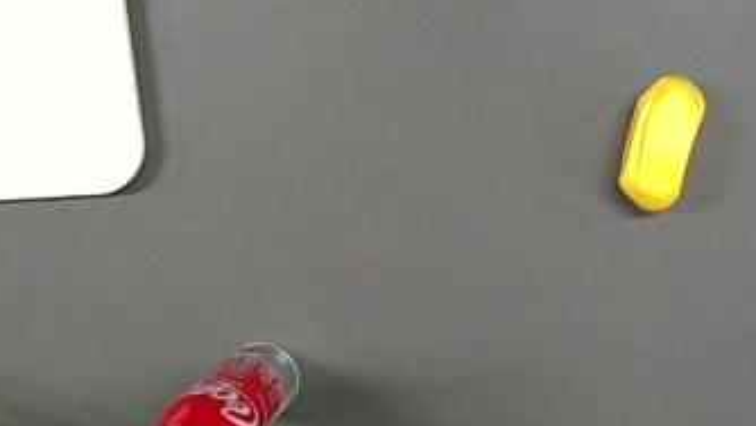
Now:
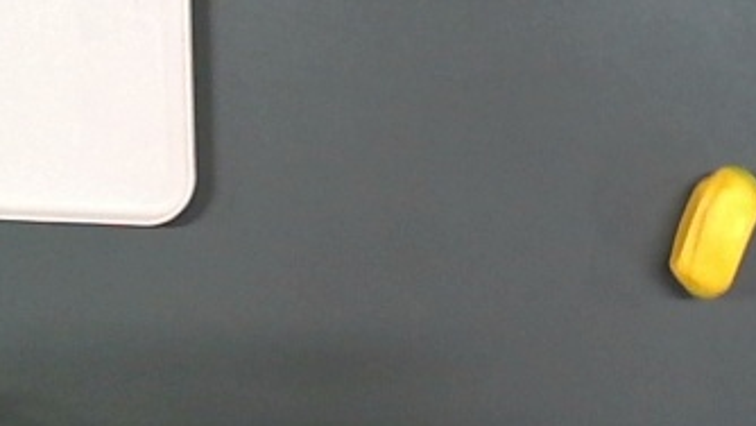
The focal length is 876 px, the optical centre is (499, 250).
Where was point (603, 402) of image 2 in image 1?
[569, 329]
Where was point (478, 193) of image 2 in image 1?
[423, 130]
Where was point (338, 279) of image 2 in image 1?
[294, 230]
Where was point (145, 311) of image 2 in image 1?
[110, 280]
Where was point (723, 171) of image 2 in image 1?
[662, 81]
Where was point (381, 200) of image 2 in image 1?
[328, 147]
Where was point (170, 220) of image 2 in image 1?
[125, 188]
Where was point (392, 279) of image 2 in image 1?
[347, 225]
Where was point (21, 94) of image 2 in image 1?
out of view
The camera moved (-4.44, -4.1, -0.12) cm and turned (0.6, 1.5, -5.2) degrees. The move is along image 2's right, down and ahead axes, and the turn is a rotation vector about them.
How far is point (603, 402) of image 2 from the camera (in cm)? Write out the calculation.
Same point in image 1: (569, 329)
Lens distortion: small
Corrected for the turn = (569, 329) rotated by (-0.6, -1.5, 5.2) degrees = (538, 343)
Disparity in x = 538 − 603 = -65 px
Pixels from centre = 538 − 499 = 39 px
Depth = (focal length × move right − pixels from centre × move ahead) / disparity = (876 × (-4.44) − 39 × (-0.12)) / (-65) = (-3889.44 − (-4.68)) / (-65) = -3884.76 / (-65) = 59.8 cm
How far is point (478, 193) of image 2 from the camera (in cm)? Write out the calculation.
Same point in image 1: (423, 130)
Lens distortion: small
Corrected for the turn = (423, 130) rotated by (-0.6, -1.5, 5.2) degrees = (411, 132)
Disparity in x = 411 − 478 = -67 px
Pixels from centre = 411 − 499 = -88 px
Depth = (focal length × move right − pixels from centre × move ahead) / disparity = (876 × (-4.44) − (-88) × (-0.12)) / (-67) = (-3889.44 − 10.56) / (-67) = -3900 / (-67) = 58.2 cm
